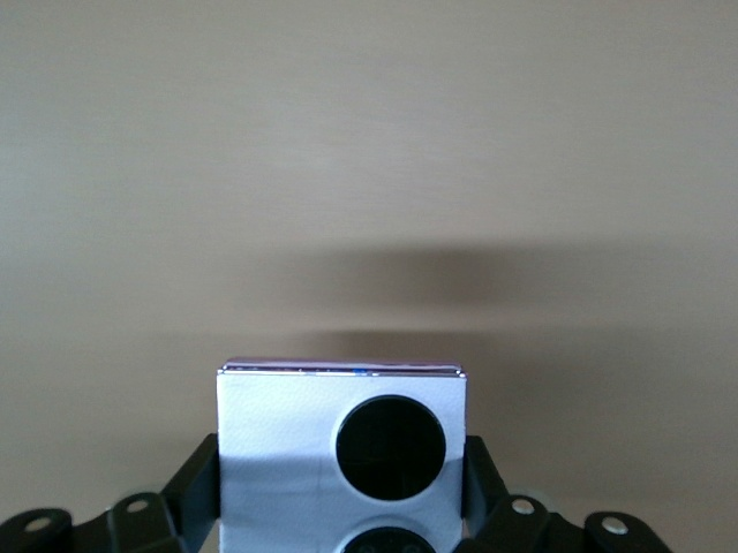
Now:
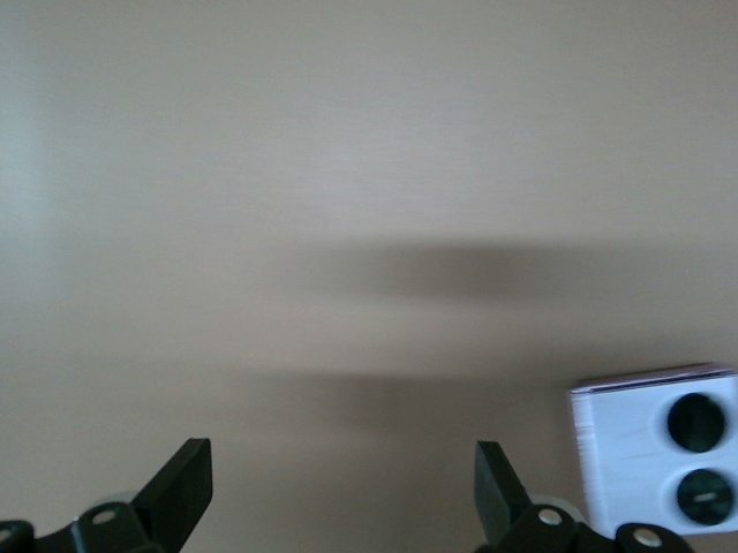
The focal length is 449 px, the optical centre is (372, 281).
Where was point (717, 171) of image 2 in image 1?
[716, 33]
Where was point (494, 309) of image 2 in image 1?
[471, 217]
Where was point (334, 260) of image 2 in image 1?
[284, 174]
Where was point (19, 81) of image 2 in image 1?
out of view
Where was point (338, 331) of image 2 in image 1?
[294, 258]
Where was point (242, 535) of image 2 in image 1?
hidden
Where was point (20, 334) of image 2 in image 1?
out of view
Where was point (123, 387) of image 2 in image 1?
[48, 349]
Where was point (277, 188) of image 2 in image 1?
[211, 92]
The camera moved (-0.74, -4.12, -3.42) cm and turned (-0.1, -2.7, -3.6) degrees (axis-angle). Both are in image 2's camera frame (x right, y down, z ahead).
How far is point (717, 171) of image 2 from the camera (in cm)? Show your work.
Same point in image 1: (716, 33)
Lens distortion: small
Without the rotation = (716, 33) rotated by (0.1, 2.7, 3.6) degrees = (767, 46)
Disparity in y = 46 - 171 = -125 px
Pixels from centre = 46 - 281 = -235 px
Depth = (focal length * move down - pixels from centre * move ahead) / disparity = (449 * (-4.12) - (-235) * (-3.42)) / (-125) = (-1849.88 - 803.7) / (-125) = -2653.58 / (-125) = 21.2 cm
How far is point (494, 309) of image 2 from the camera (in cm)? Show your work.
Same point in image 1: (471, 217)
Lens distortion: small
Without the rotation = (471, 217) rotated by (0.1, 2.7, 3.6) degrees = (497, 223)
Disparity in y = 223 - 309 = -86 px
Pixels from centre = 223 - 281 = -58 px
Depth = (focal length * move down - pixels from centre * move ahead) / disparity = (449 * (-4.12) - (-58) * (-3.42)) / (-86) = (-1849.88 - 198.36) / (-86) = -2048.24 / (-86) = 23.8 cm
